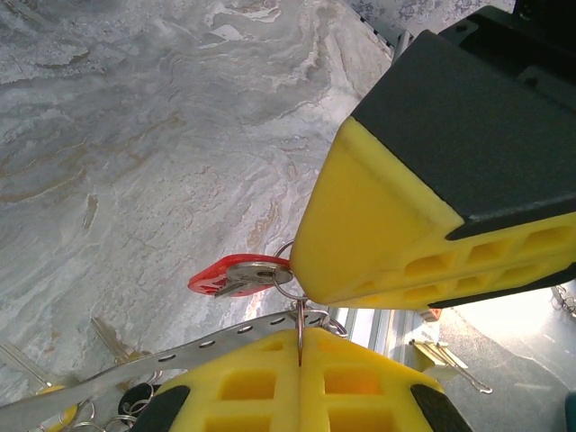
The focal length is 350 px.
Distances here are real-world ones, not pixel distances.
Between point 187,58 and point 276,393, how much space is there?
327 millimetres

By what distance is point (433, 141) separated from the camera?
0.225ft

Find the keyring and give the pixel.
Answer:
(281, 284)

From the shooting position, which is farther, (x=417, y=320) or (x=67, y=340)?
(x=417, y=320)

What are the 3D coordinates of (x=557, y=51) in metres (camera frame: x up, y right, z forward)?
(0.037, 0.059, 0.078)

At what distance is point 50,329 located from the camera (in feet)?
0.643

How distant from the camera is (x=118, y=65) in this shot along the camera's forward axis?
0.279 m

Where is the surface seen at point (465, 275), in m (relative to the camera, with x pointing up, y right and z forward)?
(-0.014, 0.040, 0.081)

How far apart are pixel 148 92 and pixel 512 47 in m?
0.270

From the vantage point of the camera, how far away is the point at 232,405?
5.9cm

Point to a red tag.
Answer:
[216, 272]

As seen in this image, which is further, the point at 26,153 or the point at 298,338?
the point at 26,153

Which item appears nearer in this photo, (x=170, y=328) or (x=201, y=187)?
(x=170, y=328)

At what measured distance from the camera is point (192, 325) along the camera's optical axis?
23.8cm

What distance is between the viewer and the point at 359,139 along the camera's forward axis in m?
0.074

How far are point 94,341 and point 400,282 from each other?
0.198 metres

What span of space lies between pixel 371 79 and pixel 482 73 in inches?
17.51

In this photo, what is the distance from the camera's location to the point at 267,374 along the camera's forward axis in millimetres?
71

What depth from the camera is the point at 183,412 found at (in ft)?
0.186
